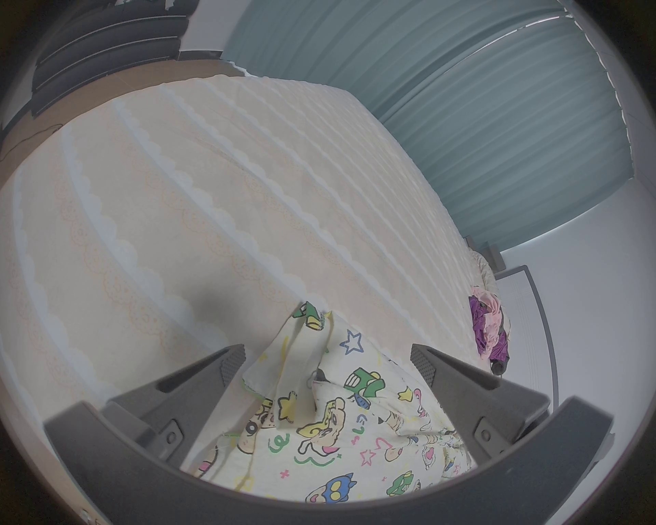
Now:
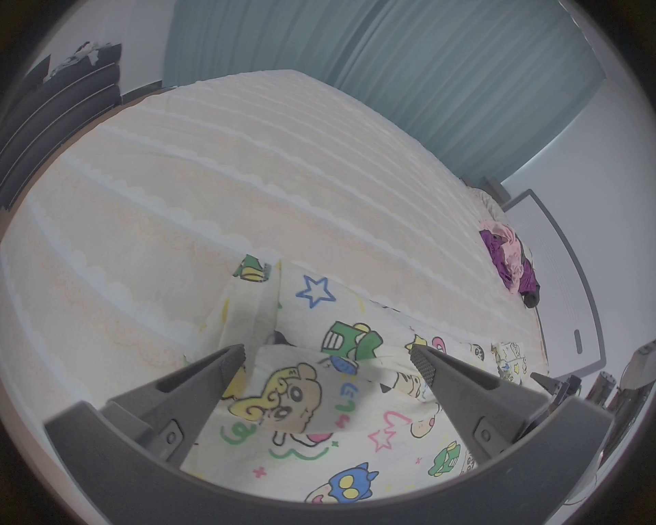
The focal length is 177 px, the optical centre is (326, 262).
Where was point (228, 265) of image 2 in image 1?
[287, 304]
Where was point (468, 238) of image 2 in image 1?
[458, 303]
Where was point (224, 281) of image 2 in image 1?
[284, 319]
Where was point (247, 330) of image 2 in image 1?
[298, 365]
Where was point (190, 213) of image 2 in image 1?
[258, 242]
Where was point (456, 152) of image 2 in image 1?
[468, 213]
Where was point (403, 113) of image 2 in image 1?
[433, 164]
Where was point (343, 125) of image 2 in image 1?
[384, 172]
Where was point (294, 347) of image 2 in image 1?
[327, 381]
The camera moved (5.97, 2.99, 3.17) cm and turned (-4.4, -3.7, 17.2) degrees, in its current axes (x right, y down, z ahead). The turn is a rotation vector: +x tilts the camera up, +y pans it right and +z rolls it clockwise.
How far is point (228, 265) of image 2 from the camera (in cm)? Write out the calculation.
In image 1: (287, 304)
Lens distortion: too large to triangulate
Estimated depth ≈ 12.3 cm
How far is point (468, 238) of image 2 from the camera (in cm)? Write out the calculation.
In image 1: (458, 303)
Lens distortion: too large to triangulate
Estimated depth ≈ 43.1 cm
